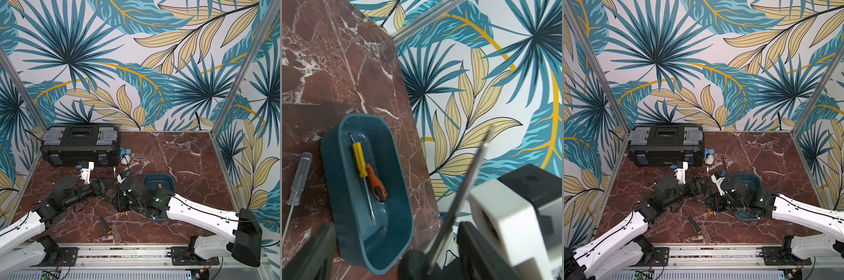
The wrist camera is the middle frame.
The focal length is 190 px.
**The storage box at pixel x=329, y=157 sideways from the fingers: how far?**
left 4.3 in

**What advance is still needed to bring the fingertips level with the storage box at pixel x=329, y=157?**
approximately 7.6 in

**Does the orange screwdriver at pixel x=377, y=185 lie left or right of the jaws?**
left

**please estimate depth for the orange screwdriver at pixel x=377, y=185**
approximately 16.1 in

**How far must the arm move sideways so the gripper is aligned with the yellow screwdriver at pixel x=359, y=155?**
left 2.9 in

